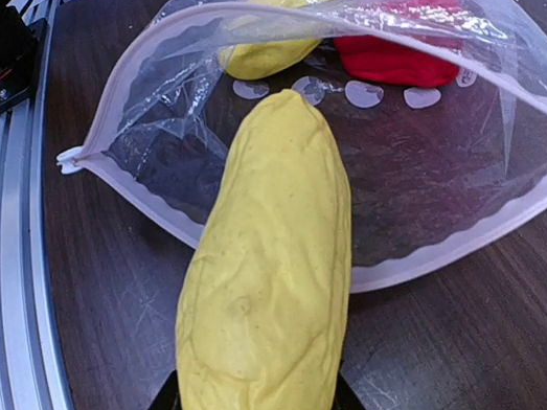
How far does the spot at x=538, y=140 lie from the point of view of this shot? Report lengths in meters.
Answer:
0.198 m
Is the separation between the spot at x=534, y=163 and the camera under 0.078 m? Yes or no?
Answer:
no
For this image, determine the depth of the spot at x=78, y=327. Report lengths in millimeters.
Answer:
163 mm
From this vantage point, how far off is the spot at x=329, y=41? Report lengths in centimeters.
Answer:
26.1 cm
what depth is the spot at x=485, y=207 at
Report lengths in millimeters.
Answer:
179 mm
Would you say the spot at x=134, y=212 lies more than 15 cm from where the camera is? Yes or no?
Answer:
yes
